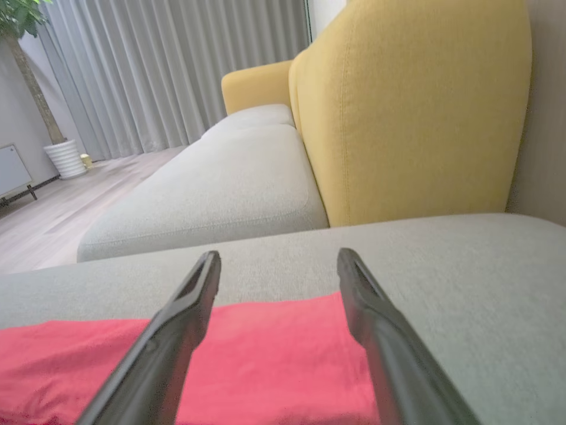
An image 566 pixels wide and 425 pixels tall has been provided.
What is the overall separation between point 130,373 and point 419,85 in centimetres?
48.2

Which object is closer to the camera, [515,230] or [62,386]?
[62,386]

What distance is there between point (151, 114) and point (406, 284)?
3959 mm

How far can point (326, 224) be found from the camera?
0.621m

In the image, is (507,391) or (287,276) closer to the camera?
(507,391)

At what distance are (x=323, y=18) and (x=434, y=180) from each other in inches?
94.06

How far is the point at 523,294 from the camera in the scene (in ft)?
0.800

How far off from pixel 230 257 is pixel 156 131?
12.459 feet

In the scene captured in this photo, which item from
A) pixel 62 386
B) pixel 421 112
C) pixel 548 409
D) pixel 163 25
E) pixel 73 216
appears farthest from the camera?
pixel 163 25

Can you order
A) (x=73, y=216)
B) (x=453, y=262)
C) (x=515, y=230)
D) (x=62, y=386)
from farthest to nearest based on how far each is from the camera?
(x=73, y=216)
(x=515, y=230)
(x=453, y=262)
(x=62, y=386)

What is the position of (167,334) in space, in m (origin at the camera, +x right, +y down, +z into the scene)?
(-0.029, 0.031, 0.070)

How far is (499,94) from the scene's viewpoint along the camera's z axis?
431 mm

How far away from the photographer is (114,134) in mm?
3693

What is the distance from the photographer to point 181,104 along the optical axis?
3559mm

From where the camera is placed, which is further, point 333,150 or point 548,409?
point 333,150

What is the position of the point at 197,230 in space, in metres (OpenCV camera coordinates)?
(-0.173, 0.037, 0.583)

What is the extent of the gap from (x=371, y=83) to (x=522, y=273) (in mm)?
307

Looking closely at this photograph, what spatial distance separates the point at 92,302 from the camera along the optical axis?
1.039 ft

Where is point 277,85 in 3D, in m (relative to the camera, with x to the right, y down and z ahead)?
(-0.051, -1.104, 2.624)

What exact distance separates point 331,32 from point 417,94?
179 millimetres

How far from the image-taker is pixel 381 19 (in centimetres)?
41.3

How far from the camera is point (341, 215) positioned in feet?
1.821

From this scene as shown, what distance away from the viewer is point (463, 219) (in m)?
0.406
